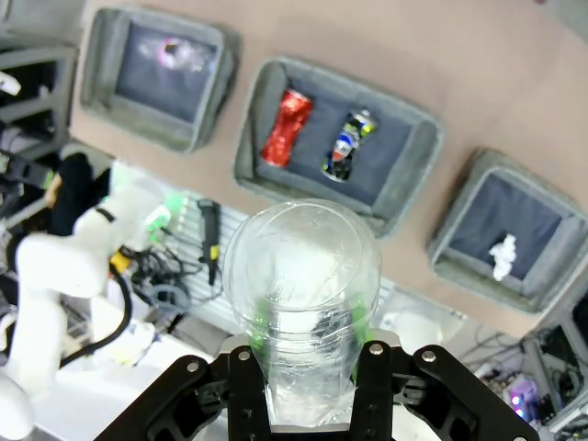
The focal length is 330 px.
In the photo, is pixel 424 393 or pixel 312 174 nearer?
pixel 424 393

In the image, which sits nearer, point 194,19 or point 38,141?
point 194,19

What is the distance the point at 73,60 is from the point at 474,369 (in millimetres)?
3043

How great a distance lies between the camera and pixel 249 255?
107mm

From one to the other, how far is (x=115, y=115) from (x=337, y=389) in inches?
26.36

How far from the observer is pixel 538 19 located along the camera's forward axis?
0.359m

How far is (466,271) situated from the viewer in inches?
22.36

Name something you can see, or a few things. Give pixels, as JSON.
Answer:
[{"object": "clear plastic cup", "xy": [303, 286]}]

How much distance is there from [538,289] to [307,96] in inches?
23.22

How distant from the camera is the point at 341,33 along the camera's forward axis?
18.39 inches

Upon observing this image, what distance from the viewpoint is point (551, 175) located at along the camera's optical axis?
473 millimetres

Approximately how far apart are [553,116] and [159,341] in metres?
1.181

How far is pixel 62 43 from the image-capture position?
1.339m

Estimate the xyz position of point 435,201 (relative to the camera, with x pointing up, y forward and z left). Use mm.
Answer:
(47, 558, -254)

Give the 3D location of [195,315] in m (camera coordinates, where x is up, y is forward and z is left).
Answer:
(-0.285, 1.048, 0.314)

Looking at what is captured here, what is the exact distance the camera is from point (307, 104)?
0.492 m

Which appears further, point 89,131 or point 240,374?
point 89,131

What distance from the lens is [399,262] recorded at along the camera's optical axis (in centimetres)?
62.8
